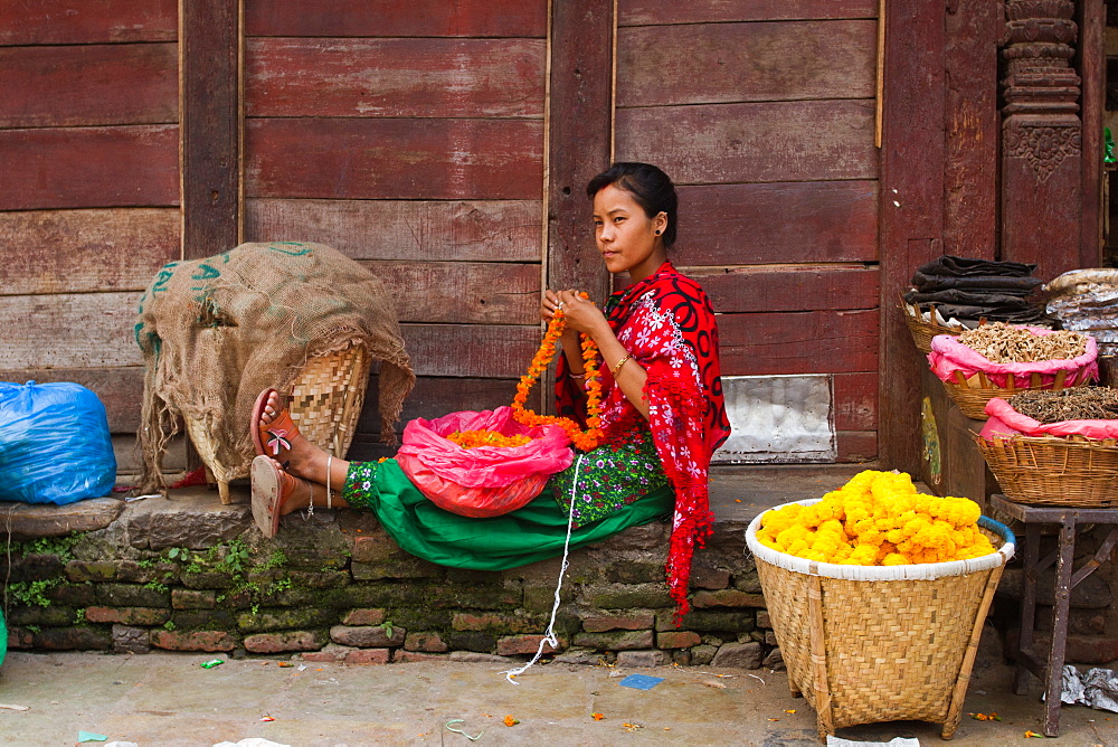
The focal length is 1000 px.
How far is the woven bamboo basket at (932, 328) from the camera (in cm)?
399.8
